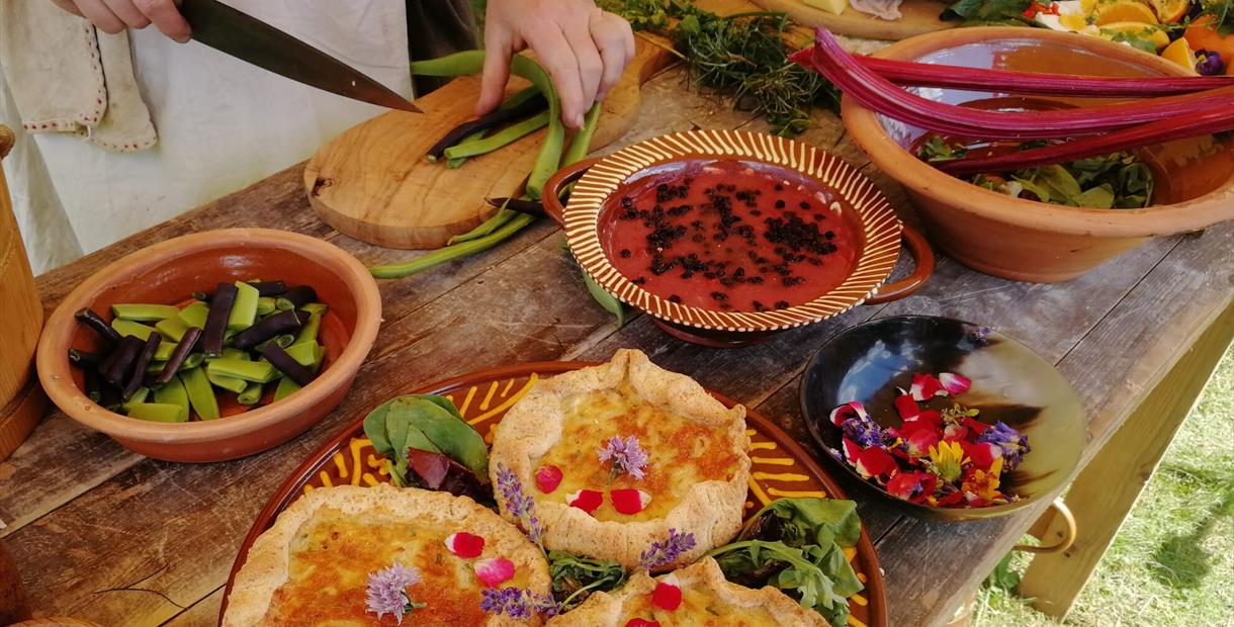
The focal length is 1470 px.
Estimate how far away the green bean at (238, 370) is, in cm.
99.5
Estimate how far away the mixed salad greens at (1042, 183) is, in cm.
113.6
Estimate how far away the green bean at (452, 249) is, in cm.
114.0
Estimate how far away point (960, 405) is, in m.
1.00
